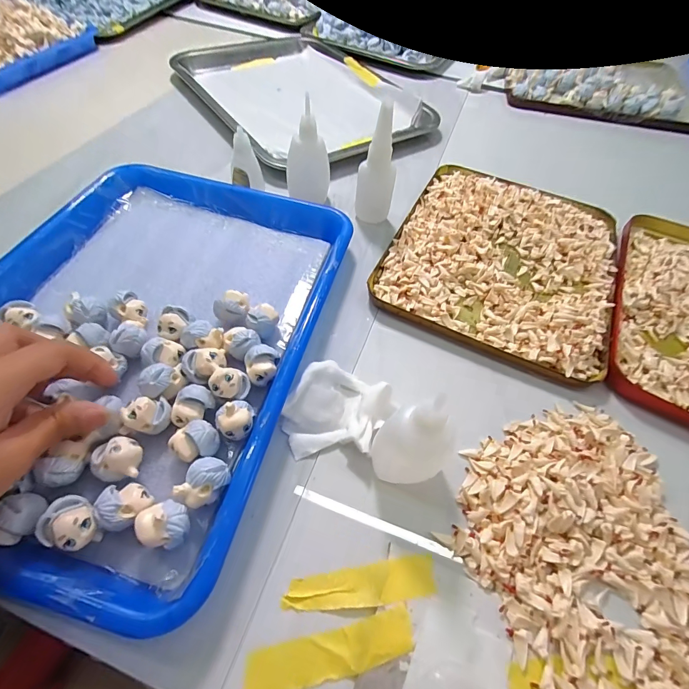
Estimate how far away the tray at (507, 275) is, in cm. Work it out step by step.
Endpoints: (371, 273), (608, 363)
Physical size ≈ 24.3 cm
Size in the image = √((608 − 371)² + (363 − 273)²) = 254 px
Focal length ≈ 370 px
Distance from the camera = focal length × physical size ÷ size in the image = 370 × 24.3 ÷ 254 = 35.4 cm
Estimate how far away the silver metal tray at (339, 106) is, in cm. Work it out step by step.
Endpoints: (170, 58), (439, 124)
Physical size ≈ 39.5 cm
Size in the image = √((439 − 170)² + (124 − 58)²) = 277 px
Distance from the camera = focal length × physical size ÷ size in the image = 370 × 39.5 ÷ 277 = 52.8 cm
